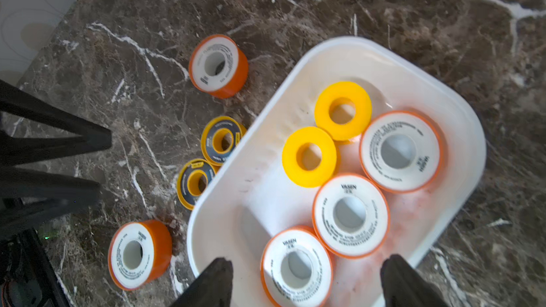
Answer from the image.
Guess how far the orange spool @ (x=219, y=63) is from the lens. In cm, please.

The orange spool @ (x=219, y=63) is at a depth of 29.5 centimeters.

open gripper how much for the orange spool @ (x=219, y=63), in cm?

In reality, the orange spool @ (x=219, y=63) is 7.8 centimeters wide.

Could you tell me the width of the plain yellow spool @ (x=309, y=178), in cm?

The physical width of the plain yellow spool @ (x=309, y=178) comes out to 5.8 centimeters.

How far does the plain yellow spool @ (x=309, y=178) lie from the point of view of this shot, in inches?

From the viewpoint of this photo, the plain yellow spool @ (x=309, y=178) is 8.8 inches away.

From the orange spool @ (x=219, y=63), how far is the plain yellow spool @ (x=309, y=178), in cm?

A straight line from the orange spool @ (x=219, y=63) to the plain yellow spool @ (x=309, y=178) would be 19.2 centimeters long.

